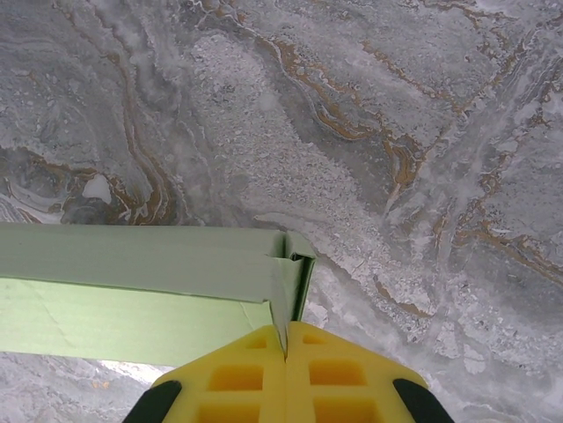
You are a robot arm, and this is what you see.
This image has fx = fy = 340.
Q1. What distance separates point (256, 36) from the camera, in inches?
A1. ~8.8 in

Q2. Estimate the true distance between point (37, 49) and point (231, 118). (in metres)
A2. ~0.154 m

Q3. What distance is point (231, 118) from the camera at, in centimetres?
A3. ~22.2 cm

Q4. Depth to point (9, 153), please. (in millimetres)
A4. ~240 mm

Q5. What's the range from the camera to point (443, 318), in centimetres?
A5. ~19.8 cm

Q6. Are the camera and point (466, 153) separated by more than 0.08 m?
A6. yes

